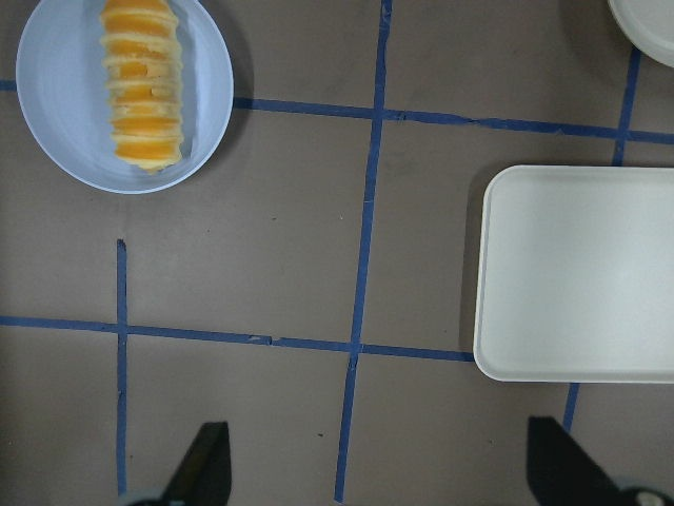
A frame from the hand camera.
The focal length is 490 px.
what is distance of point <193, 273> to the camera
Approximately 50.0 centimeters.
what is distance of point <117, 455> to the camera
Approximately 53.8 centimeters.
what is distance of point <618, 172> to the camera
Approximately 47.3 centimeters.
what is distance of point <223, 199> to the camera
Approximately 48.7 centimeters.
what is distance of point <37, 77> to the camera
Approximately 45.5 centimeters.
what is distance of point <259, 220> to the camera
Approximately 48.9 centimeters.
